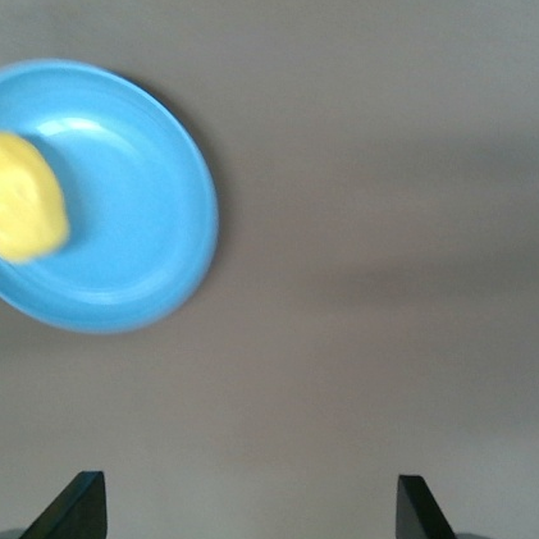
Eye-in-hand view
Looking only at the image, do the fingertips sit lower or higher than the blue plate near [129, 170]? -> In the image, the fingertips appear lower than the blue plate near [129, 170].
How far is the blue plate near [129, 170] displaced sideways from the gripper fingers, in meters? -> For the fingers to line up with the blue plate near [129, 170], the hand should shift 0.107 meters to the left.
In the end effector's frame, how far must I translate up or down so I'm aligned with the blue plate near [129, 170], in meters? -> The up/down offset of the blue plate near [129, 170] from the tool axis, in the tool frame, is 0.135 meters up.
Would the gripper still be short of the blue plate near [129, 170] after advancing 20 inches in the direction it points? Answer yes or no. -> No
